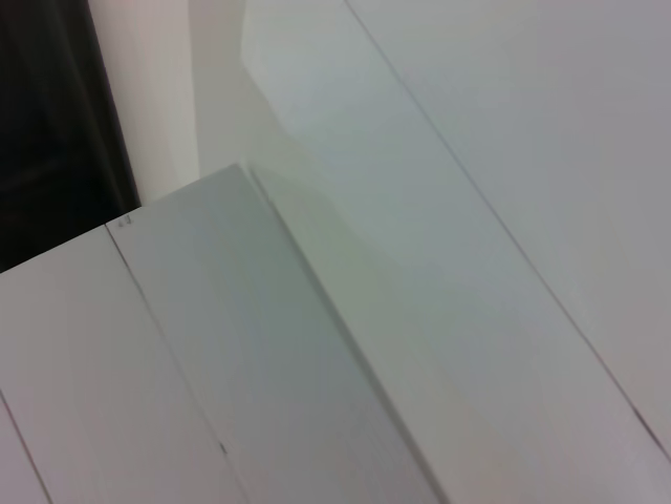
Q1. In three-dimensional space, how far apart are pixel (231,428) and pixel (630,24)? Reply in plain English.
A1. Looks like 48.1 in.

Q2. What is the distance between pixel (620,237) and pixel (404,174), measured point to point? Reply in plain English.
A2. About 13.5 in, straight-line.

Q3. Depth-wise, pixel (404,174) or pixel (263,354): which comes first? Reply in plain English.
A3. Pixel (404,174) is nearer the lens.

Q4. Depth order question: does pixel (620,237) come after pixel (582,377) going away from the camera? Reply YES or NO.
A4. NO

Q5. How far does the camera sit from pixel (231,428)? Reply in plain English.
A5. That's 57.7 in.

